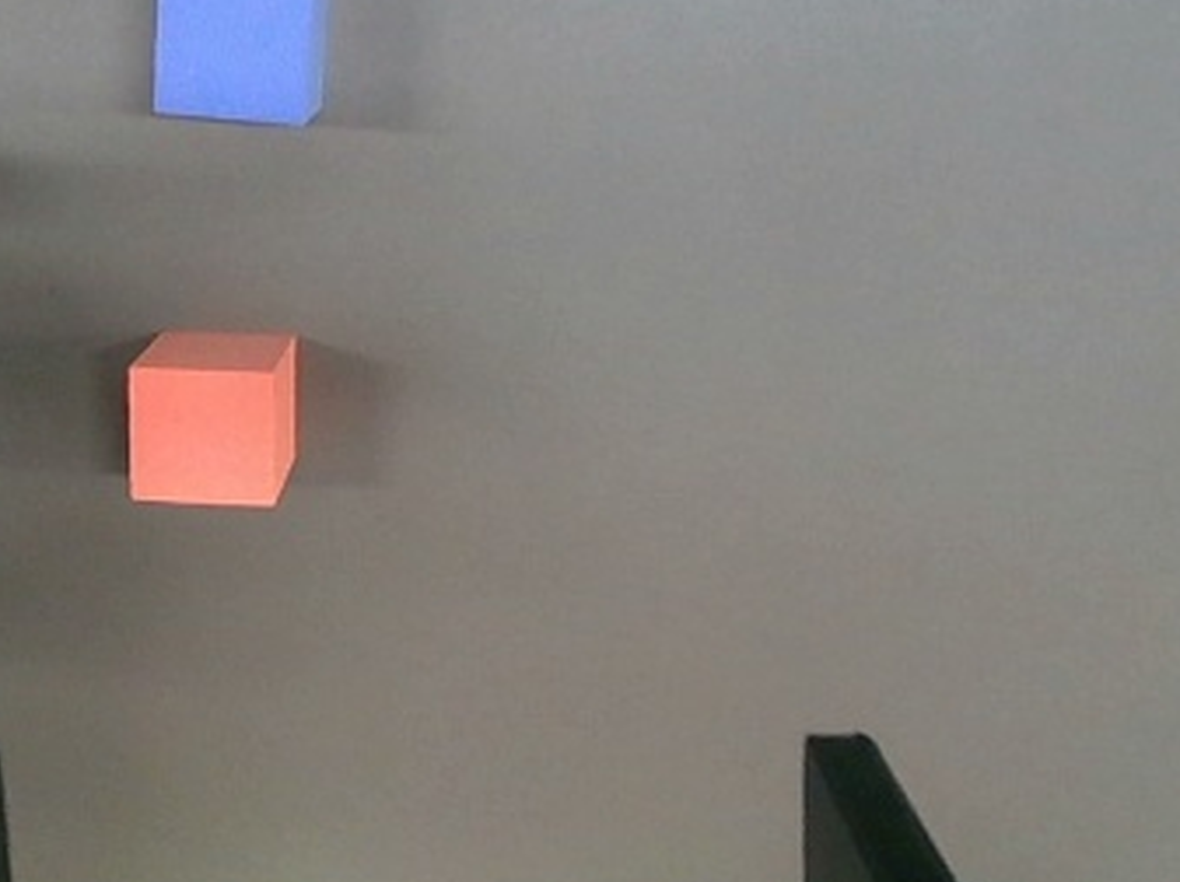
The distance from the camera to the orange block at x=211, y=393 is 57 cm.
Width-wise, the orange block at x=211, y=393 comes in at 7 cm.
